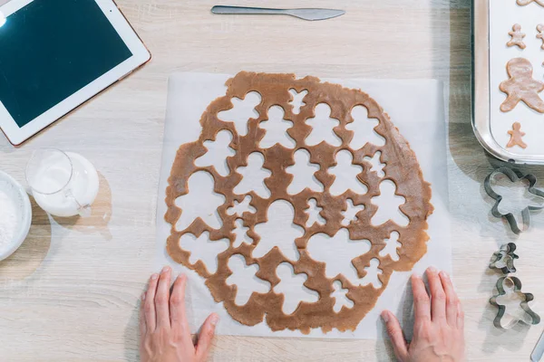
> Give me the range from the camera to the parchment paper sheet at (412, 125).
106.2 centimeters
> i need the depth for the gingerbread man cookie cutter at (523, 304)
100.3 centimeters
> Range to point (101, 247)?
102.7 centimeters
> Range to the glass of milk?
98.5 centimeters
